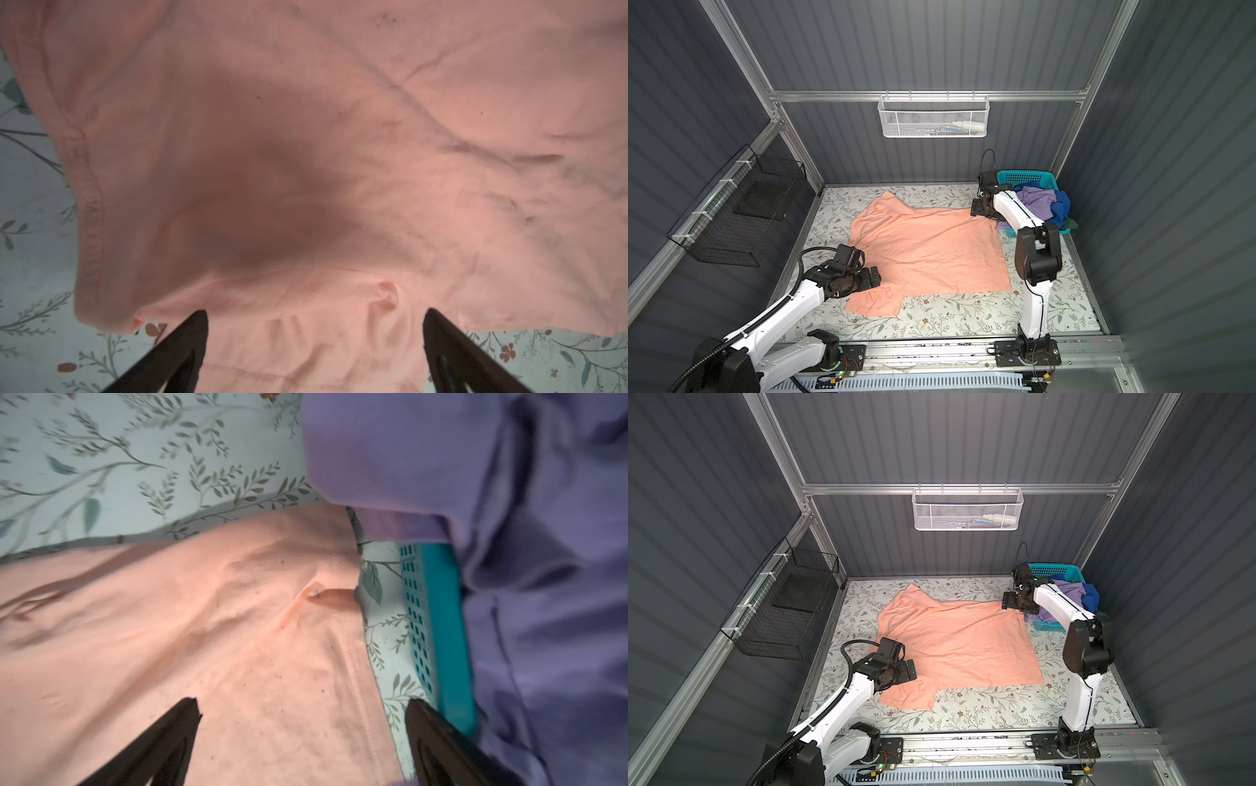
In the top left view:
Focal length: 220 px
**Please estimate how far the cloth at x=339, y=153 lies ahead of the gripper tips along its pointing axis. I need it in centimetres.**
7.5 centimetres

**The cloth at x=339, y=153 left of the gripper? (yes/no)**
No

